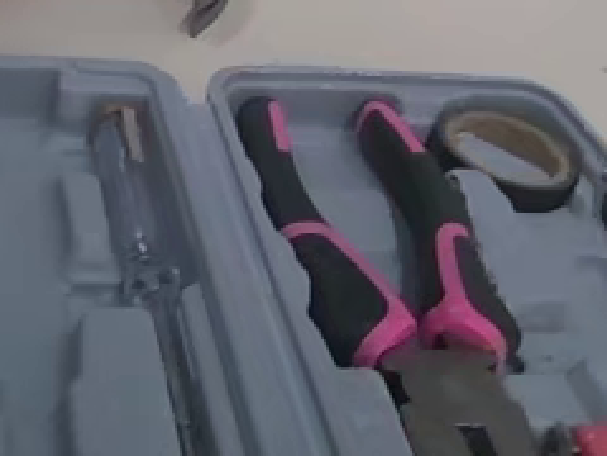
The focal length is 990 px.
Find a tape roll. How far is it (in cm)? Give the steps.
Location: (471, 135)
Edge pixels: (436, 121), (572, 189)
Apparent size = √((572 - 436)² + (189 - 121)²) = 152 px
Physical size ≈ 4.4 cm
Depth = focal length · physical size / apparent size = 990 · 4.4 / 152 = 28.7 cm
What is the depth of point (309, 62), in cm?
35.3
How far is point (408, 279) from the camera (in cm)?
24.9
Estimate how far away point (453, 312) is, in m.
0.224
